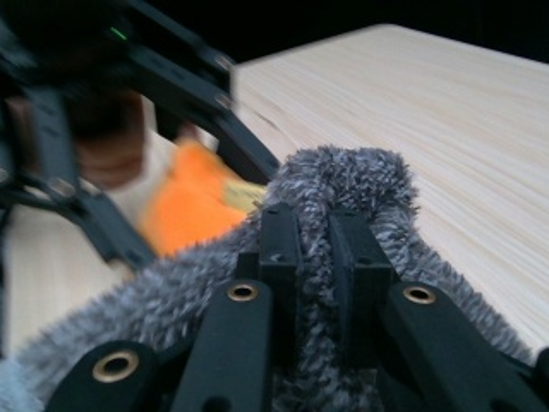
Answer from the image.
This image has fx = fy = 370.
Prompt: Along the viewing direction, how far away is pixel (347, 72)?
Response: ~49.5 centimetres

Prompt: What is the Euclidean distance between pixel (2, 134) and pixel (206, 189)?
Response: ~7.4 centimetres

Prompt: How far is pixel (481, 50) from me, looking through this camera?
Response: ~50.8 centimetres

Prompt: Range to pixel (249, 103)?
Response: ~45.1 centimetres

